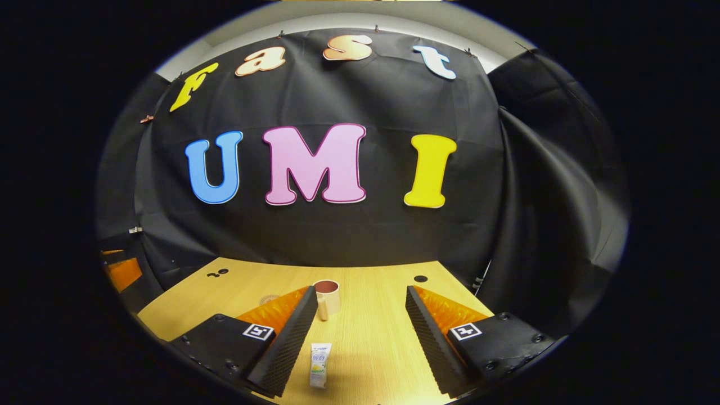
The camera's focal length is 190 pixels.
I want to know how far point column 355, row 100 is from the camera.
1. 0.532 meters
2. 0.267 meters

1

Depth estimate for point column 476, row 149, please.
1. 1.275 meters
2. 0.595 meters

2

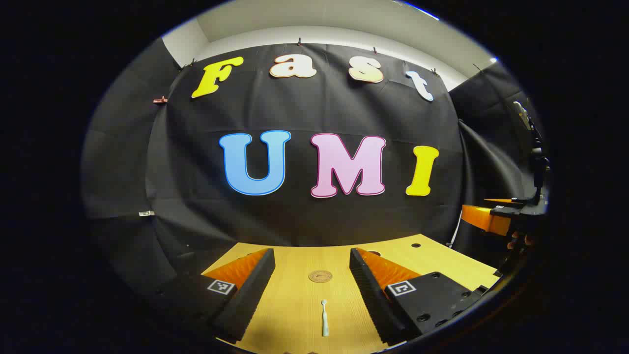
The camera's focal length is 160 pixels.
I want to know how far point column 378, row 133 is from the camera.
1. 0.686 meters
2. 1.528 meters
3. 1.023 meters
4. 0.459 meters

1

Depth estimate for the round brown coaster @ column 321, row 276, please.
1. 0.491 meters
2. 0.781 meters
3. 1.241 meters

1

